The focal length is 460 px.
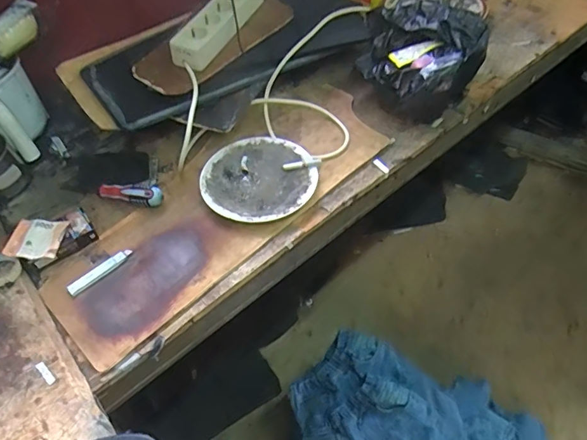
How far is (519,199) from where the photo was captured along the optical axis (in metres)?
1.64

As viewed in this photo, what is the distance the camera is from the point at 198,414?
4.002ft

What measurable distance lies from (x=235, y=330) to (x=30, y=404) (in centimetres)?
79.9

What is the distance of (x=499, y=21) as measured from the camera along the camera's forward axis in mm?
945

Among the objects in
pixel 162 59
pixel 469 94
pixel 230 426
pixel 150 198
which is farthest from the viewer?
pixel 230 426

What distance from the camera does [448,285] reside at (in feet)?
4.83

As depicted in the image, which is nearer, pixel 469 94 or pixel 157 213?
pixel 157 213

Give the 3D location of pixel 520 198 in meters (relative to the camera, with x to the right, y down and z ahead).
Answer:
(0.785, -0.076, 1.647)

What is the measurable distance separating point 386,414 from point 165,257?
27.00 inches

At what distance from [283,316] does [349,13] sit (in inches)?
32.52

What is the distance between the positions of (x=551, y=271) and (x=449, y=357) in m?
0.44

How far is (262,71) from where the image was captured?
2.526 feet

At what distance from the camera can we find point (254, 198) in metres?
0.68

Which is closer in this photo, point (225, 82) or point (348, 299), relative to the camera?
point (225, 82)

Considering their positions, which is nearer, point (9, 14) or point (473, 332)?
point (9, 14)

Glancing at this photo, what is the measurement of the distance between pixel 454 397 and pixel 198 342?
0.77 metres

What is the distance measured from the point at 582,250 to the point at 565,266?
97 millimetres

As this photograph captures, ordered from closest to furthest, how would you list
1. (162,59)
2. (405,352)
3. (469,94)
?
1. (162,59)
2. (469,94)
3. (405,352)

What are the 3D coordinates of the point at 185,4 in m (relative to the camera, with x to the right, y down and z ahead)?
(-0.234, -0.467, 0.995)

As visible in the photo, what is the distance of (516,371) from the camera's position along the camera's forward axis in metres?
1.31

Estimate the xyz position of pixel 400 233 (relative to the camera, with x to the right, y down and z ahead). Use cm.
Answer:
(35.2, 4.5, 155.4)

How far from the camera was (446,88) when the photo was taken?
2.353 ft

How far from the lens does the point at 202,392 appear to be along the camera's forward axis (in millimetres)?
1242
